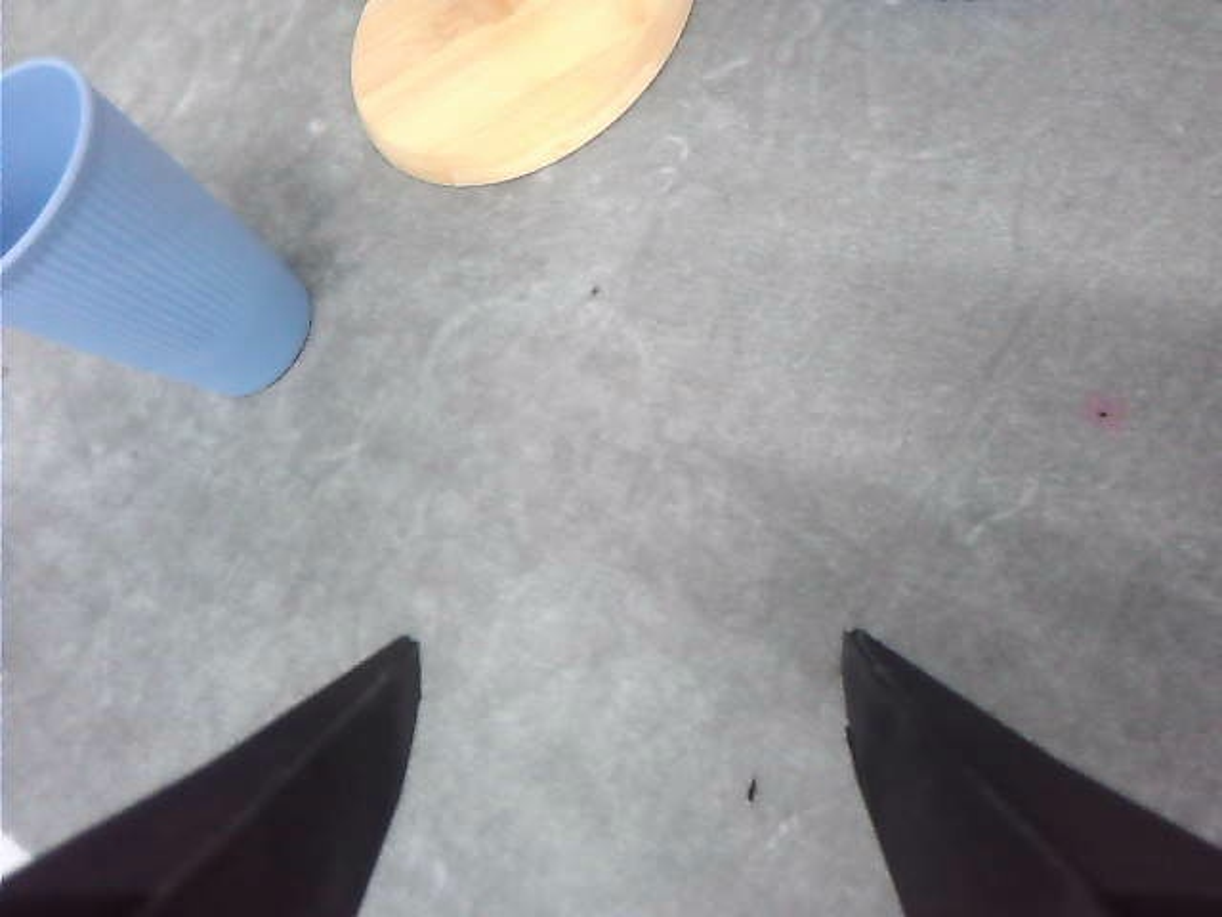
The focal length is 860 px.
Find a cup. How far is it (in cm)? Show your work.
Pixel: (128, 268)
Opposite edges: (41, 334), (188, 175)
Size in pixels = sqrt((188 - 41)**2 + (334 - 175)**2) = 217 px
True size ~ 6.7 cm
Distance from the camera = focal length * true size / size in pixels = 860 * 6.7 / 217 = 26.6 cm
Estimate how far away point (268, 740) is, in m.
0.093
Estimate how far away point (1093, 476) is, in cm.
22.0
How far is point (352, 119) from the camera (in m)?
0.369
